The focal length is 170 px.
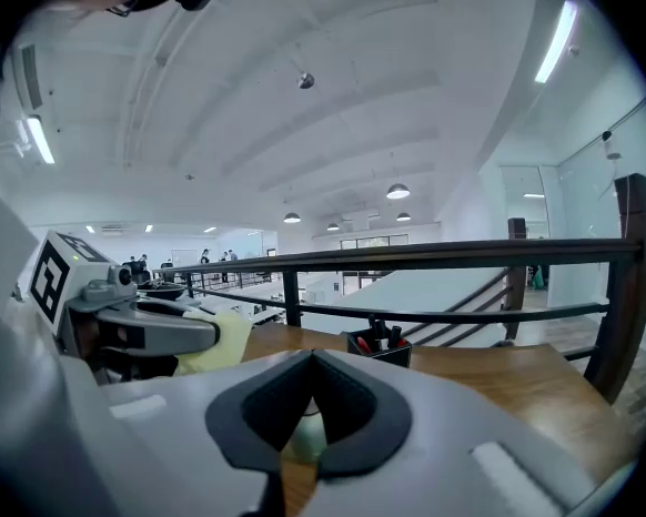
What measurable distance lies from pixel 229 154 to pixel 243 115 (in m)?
1.231

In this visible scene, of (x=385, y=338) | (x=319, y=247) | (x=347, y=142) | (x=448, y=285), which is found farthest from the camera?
(x=319, y=247)

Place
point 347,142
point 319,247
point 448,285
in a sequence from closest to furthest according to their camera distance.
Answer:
point 448,285 → point 347,142 → point 319,247

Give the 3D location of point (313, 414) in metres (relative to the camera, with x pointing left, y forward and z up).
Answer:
(0.008, 0.145, -0.174)

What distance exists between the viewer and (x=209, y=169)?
3618 millimetres

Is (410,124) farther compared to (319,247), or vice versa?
(319,247)

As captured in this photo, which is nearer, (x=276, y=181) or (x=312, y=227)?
(x=276, y=181)

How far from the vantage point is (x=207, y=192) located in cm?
426.9

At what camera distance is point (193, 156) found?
118.37 inches

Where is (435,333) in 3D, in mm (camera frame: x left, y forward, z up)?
(-1426, 1795, -919)

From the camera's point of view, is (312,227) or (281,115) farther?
(312,227)

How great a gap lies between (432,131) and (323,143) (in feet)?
7.989

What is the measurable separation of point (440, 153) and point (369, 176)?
6.708 feet

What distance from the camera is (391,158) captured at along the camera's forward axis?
3850 mm

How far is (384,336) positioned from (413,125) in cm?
423.2

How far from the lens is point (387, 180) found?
479.8cm

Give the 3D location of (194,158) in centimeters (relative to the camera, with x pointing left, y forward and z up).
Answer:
(298.9, 305.0, 244.0)

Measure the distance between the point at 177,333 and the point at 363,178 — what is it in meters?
5.488

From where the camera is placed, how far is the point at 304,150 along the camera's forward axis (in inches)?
143.45

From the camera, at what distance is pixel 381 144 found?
3.473 metres

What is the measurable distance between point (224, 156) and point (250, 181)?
4.235ft

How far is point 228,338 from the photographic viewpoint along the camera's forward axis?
0.141m

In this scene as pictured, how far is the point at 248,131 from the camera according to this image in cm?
281.1
